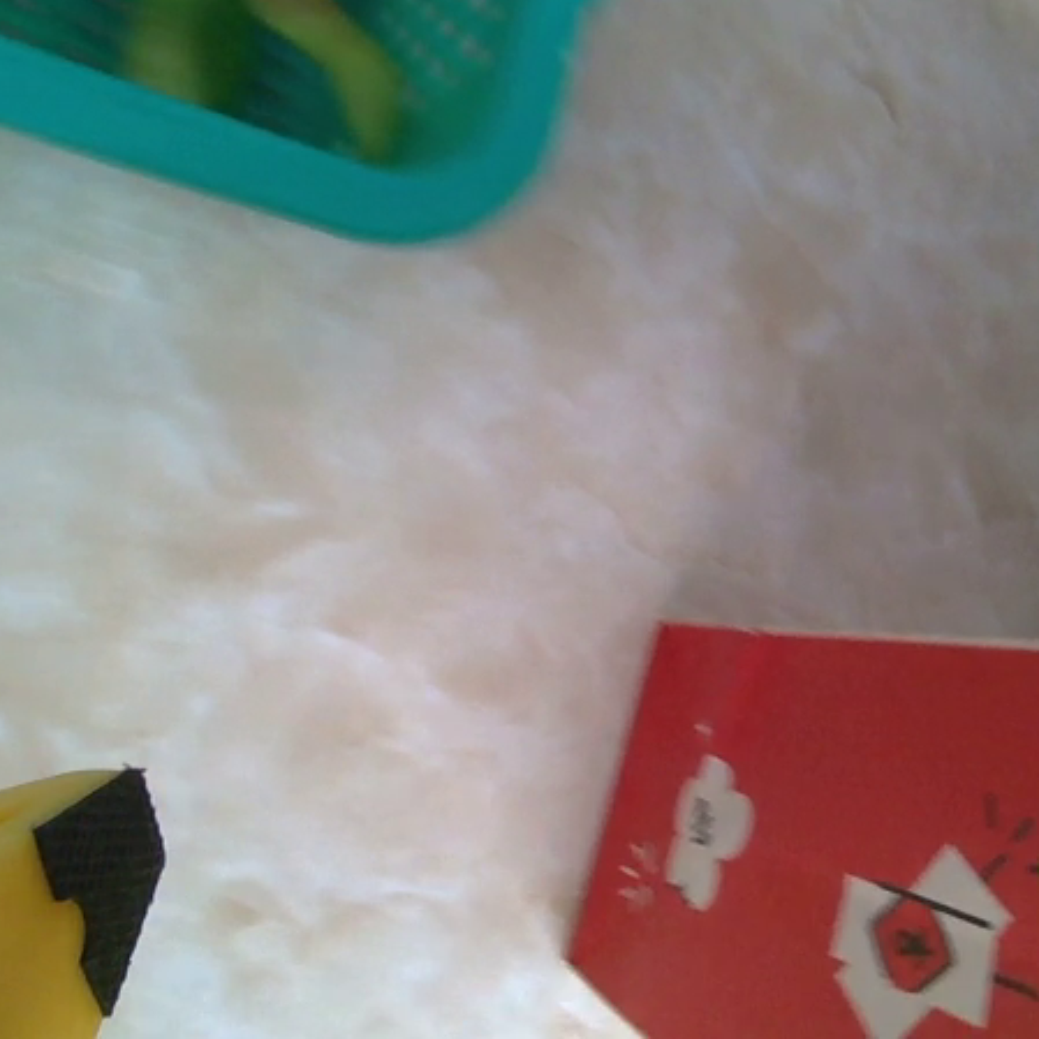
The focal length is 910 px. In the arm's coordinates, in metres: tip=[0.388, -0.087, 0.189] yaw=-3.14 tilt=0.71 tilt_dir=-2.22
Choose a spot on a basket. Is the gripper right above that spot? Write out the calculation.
Basket: at (484, 45)
Spot straight below the gripper: (306, 663)
Offset right in the image ≈ 0.014 m
Offset up in the image ≈ 0.132 m
Image right, in the arm's axes = (cos(yaw), sin(yaw)) = (cos(-3.14), sin(-3.14)) = (-1.000, -0.002)
Image up, in the arm's axes = (-sin(yaw), cos(yaw)) = (0.002, -1.000)
Move = offset right × image right + offset up × image up = 0.014 × (-1.000, -0.002) + 0.132 × (0.002, -1.000) = (-0.014, -0.132) m
New position = tip + move = (0.388, -0.087) + (-0.014, -0.132) = (0.374, -0.219) m
Length of the move = √((-0.014)² + (-0.132)²) = 0.133 m
Lined up (within 0.02 m)? 0.133 ≥ 0.02, so no
